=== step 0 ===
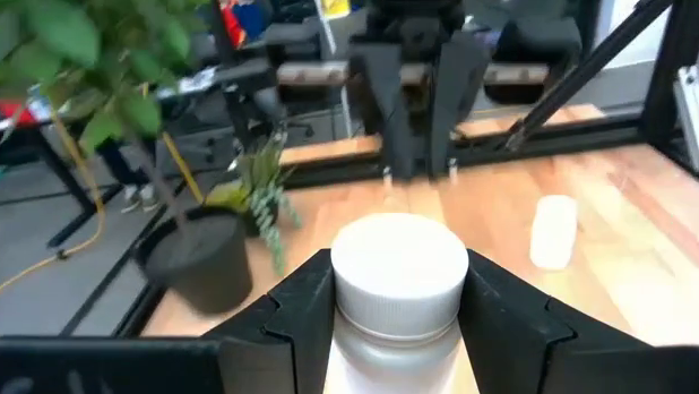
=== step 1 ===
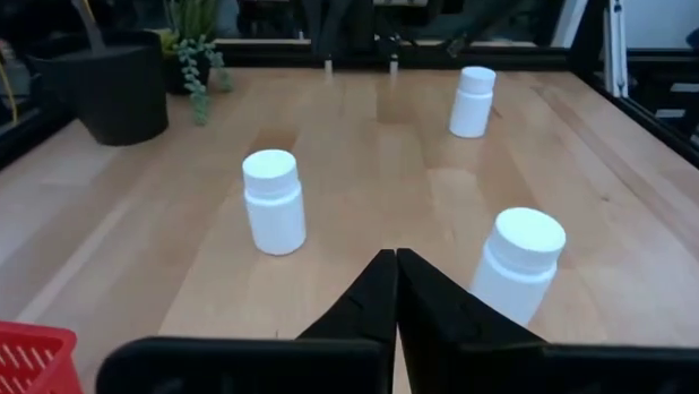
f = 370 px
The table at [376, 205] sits 0.317 m from the camera.
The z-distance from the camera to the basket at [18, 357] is 0.157 m.
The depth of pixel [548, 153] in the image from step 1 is 0.388 m.
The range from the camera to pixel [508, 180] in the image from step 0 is 0.541 m.
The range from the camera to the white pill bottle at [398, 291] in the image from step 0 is 0.083 m.
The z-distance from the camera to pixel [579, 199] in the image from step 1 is 0.323 m.
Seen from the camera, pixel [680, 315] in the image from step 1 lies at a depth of 0.227 m.
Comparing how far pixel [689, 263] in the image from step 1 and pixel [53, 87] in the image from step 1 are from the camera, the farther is pixel [53, 87] in the image from step 1.
